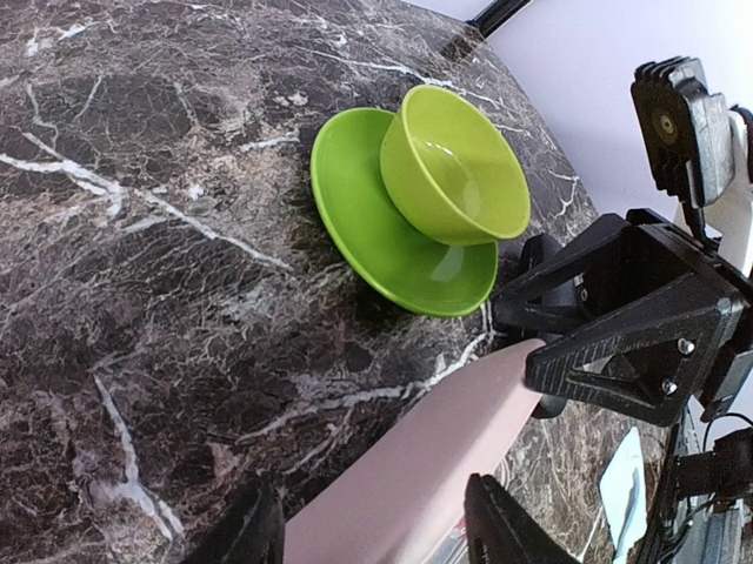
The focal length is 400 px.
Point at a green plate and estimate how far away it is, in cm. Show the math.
Pixel: (435, 279)
Endpoints: (322, 128), (469, 312)
Size in the image = √((469 - 322)² + (312 - 128)²) = 236 px
Real size ≈ 14.0 cm
Depth = focal length · real size / size in the image = 400 · 14.0 / 236 = 23.7 cm
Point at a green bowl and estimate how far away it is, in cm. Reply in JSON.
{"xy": [453, 176], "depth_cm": 28.3}
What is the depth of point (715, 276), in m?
0.12
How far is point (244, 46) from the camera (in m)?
0.24
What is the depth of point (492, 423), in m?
0.13
